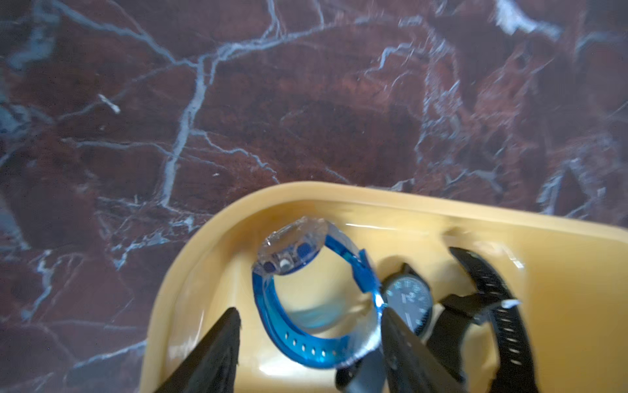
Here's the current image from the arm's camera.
Laterally, the blue watch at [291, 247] lies away from the gripper tips by 1.0 centimetres to the left.
Centering the tool tip on the shallow yellow plastic tub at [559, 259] calls for a sideways translation of 16.7 centimetres to the right.
Along the tool axis, the blue watch sits beyond the tool tip by 1.7 centimetres.
The axial distance from the jaws to the shallow yellow plastic tub is 5.2 centimetres.
